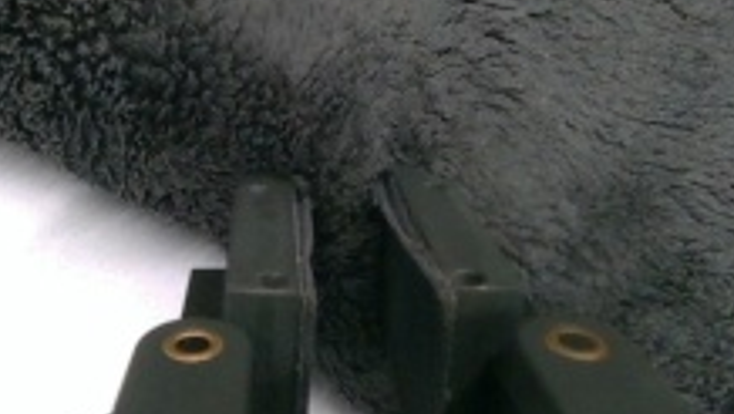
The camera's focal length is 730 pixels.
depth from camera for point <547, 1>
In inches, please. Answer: 5.3
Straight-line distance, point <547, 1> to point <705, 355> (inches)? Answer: 2.5
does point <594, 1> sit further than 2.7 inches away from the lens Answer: Yes
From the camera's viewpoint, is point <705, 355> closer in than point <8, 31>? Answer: No
